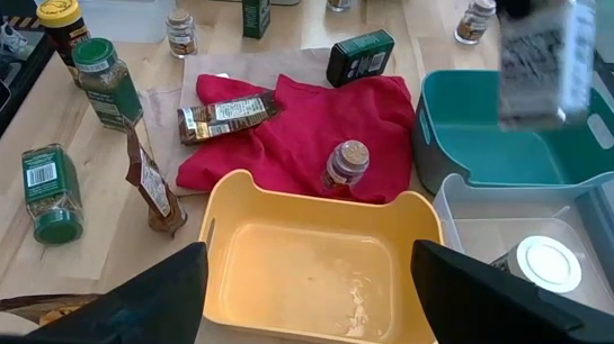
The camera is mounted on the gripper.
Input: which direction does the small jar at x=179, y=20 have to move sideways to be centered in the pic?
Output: Right.
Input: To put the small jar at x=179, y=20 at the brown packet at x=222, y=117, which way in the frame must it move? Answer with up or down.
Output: Down.
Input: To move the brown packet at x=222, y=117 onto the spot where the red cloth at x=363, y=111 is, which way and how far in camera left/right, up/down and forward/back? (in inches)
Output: Right 7.0 in / up 0.5 in / forward 0.8 in.
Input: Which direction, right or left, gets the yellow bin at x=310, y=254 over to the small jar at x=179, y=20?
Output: Left.
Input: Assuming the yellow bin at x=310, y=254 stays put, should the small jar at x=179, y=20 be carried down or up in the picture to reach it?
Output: Down.
